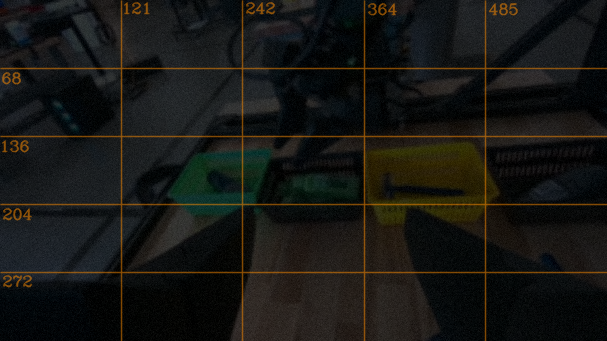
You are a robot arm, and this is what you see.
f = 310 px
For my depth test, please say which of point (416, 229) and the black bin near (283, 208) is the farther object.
the black bin near (283, 208)

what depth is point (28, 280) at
about 1662 mm

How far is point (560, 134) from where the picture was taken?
about 496 mm

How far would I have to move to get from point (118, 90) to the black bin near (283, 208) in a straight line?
about 4200 mm

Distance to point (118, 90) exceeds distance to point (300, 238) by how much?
about 3348 mm

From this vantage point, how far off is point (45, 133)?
about 3333 mm

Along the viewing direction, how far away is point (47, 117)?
about 3391 mm

